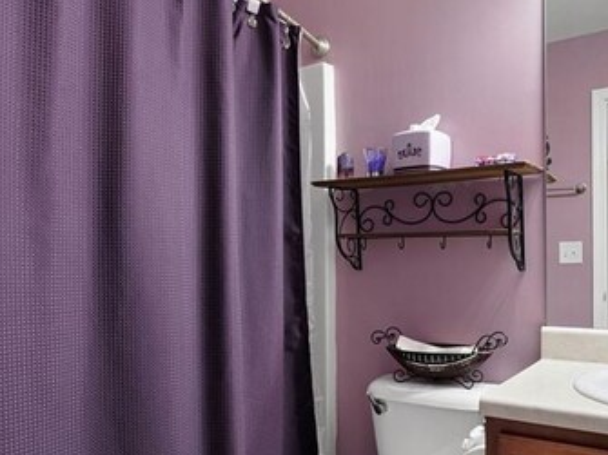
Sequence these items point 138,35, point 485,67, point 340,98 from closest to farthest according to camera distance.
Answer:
point 138,35, point 485,67, point 340,98

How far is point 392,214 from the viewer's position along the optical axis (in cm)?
188

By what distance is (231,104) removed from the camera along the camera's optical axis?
1.54 metres

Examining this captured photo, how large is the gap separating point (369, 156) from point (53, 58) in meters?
0.99

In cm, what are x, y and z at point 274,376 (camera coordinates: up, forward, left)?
(-49, 168, 9)

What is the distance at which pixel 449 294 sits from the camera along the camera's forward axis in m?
1.73

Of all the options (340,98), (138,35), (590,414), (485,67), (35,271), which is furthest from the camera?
(340,98)

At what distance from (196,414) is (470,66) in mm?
1383

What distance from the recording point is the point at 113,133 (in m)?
1.29

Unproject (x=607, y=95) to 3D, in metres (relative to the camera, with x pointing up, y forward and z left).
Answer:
(0.40, 1.49, -0.93)

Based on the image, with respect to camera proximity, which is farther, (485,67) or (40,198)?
(485,67)

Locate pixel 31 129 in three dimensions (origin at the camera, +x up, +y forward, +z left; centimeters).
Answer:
(19, 115, 54)

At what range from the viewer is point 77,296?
118 cm

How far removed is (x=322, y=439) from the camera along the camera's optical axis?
6.48 ft

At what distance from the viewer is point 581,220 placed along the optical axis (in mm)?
1498

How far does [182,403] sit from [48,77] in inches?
31.2

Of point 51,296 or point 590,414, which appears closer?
point 590,414

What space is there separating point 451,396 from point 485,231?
55 centimetres

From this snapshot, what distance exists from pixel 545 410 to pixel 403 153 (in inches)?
37.7

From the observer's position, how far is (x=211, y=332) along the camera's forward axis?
146 centimetres

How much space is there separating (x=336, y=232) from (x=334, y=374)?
0.56m

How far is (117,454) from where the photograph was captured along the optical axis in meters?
1.22

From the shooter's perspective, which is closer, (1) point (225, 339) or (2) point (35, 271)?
(2) point (35, 271)
